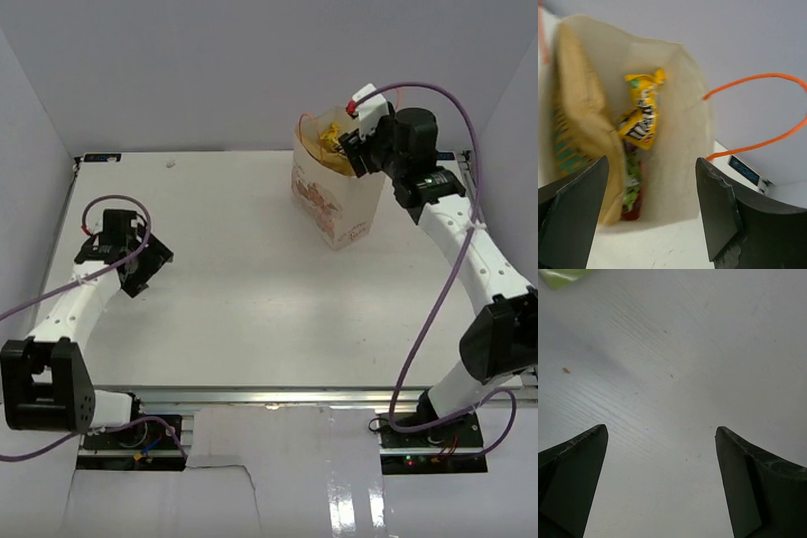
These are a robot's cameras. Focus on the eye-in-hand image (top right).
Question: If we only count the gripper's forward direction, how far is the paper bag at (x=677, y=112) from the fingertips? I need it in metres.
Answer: About 0.131 metres along the axis.

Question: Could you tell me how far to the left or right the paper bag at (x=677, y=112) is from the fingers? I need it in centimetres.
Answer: Around 2.8 centimetres to the right.

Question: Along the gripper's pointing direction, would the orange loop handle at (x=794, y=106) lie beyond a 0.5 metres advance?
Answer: no

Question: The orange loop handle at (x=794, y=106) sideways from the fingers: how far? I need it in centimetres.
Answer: My estimate is 25.7 centimetres to the right.

